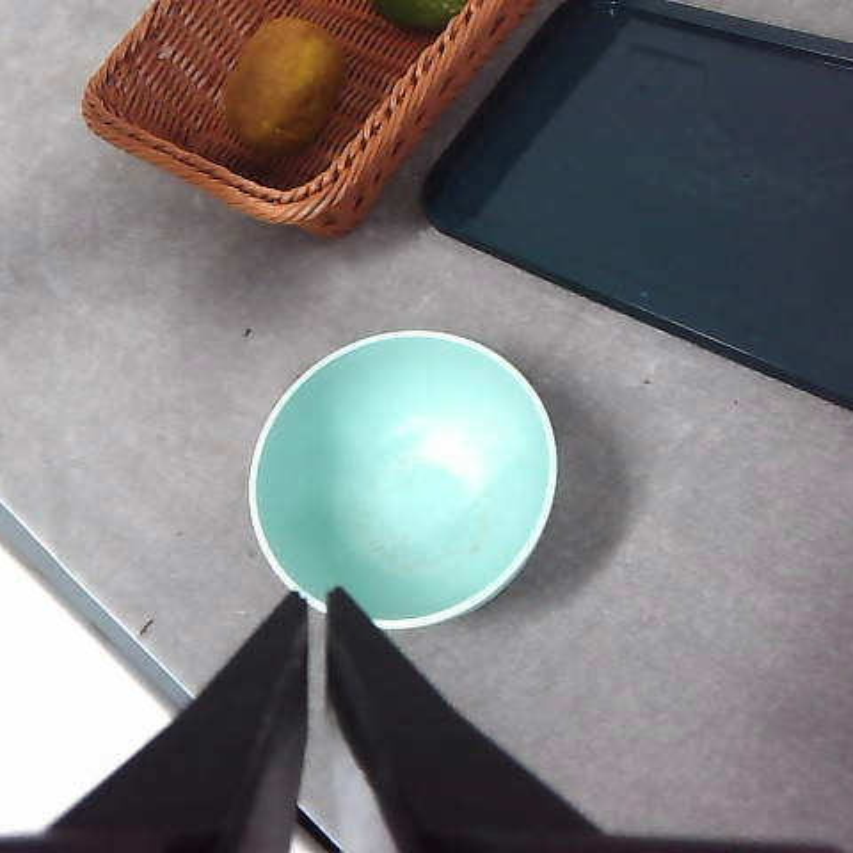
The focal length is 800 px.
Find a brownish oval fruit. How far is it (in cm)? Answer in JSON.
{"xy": [283, 82], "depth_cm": 42.6}
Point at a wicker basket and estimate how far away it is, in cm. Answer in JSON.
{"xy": [334, 169], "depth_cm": 36.4}
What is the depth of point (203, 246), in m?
0.46
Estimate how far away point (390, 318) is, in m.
0.40
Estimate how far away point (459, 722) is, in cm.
8.3
